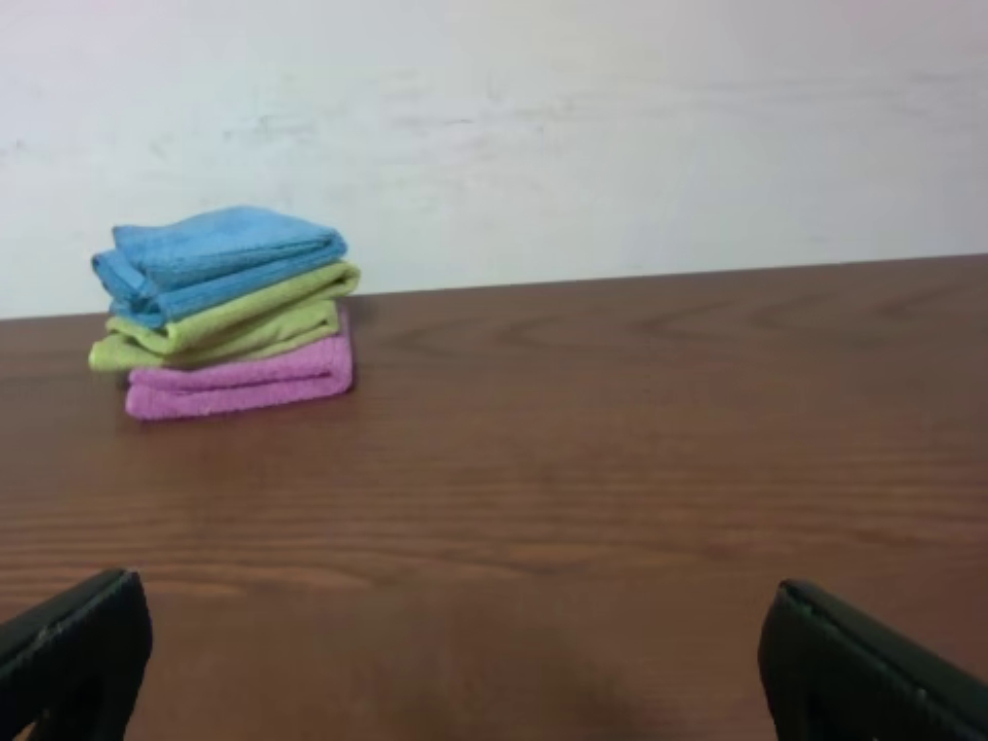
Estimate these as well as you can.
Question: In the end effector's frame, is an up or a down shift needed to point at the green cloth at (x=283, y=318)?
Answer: Down.

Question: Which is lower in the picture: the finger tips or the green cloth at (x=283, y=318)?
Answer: The finger tips.

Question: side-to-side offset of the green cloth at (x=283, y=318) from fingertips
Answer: 0.121 metres left.

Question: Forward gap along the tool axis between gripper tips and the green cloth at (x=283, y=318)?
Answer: 0.380 metres.

